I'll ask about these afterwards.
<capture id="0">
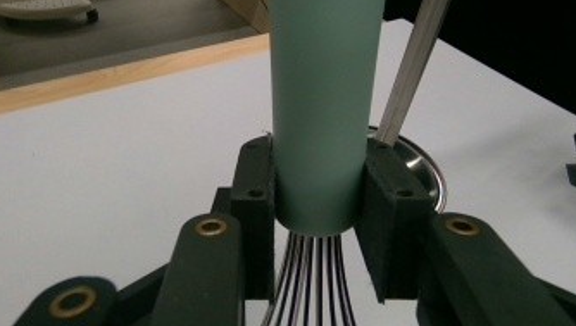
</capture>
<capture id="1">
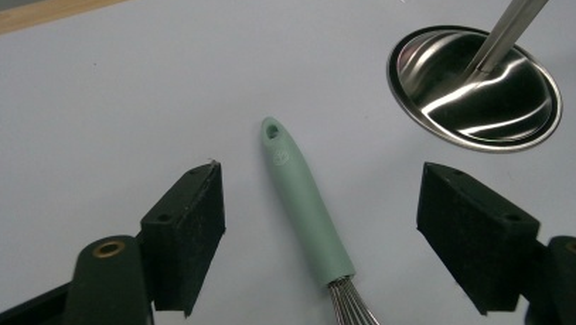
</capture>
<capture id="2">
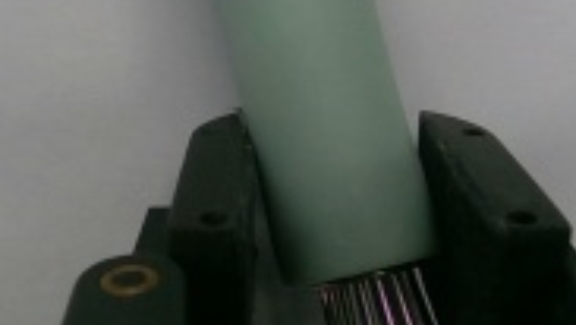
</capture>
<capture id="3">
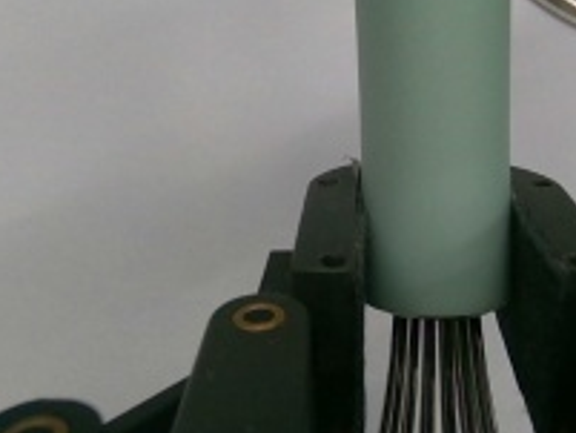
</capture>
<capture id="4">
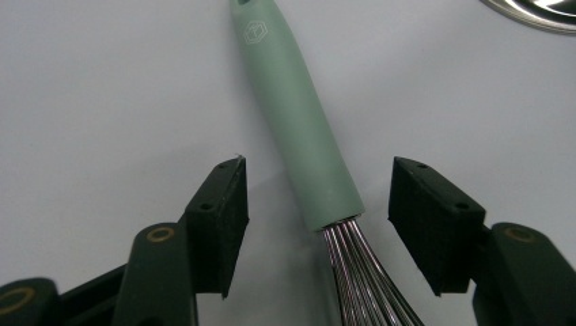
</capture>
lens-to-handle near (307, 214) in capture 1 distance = 18.1 centimetres
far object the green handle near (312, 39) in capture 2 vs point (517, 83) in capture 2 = point (517, 83) in capture 2
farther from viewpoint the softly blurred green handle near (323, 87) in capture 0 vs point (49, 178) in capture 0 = point (49, 178) in capture 0
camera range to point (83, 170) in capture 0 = 34.2 centimetres
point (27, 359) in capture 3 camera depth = 18.0 centimetres
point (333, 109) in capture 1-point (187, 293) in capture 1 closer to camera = point (187, 293) in capture 1
